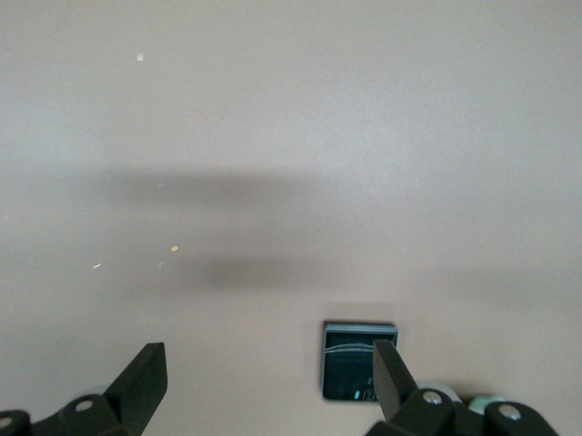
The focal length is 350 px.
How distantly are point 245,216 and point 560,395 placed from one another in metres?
0.381

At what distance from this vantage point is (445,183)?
33.6 cm

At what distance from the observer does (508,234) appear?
1.125 ft

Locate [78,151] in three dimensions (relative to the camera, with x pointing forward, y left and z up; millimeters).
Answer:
(331, 204, 65)

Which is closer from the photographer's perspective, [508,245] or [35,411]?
[508,245]

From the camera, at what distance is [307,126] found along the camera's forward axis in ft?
1.075

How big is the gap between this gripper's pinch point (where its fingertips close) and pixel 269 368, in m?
0.224

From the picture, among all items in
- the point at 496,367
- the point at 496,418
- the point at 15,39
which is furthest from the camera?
the point at 496,367

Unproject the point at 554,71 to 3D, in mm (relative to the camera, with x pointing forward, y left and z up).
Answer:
(319, -239, 136)

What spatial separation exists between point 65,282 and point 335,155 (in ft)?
0.975

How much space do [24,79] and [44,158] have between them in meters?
0.073

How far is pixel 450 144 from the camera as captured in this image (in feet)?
1.082

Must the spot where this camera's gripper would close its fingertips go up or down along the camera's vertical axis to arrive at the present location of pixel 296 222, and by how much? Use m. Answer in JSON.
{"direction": "up", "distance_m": 0.056}

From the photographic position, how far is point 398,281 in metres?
0.351

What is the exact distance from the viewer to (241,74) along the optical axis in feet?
1.052

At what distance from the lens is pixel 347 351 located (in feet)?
1.155

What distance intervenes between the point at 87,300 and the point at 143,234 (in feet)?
0.301

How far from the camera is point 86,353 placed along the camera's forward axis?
14.30 inches

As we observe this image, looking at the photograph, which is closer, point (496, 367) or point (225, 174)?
point (225, 174)

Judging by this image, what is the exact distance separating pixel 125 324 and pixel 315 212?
0.738ft

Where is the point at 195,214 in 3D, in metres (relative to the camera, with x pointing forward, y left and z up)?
(0.341, 0.094, 0.004)

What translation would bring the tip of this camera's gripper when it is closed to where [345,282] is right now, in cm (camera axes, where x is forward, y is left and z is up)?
(18.7, -6.3, -0.3)

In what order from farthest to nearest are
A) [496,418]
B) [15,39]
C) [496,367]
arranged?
[496,367] > [15,39] > [496,418]

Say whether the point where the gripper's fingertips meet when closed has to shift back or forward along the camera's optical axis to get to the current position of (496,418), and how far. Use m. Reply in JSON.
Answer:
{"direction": "back", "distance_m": 0.071}

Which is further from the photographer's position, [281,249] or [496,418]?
[281,249]

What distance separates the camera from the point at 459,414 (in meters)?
0.101

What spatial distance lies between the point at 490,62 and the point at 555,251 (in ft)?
0.638
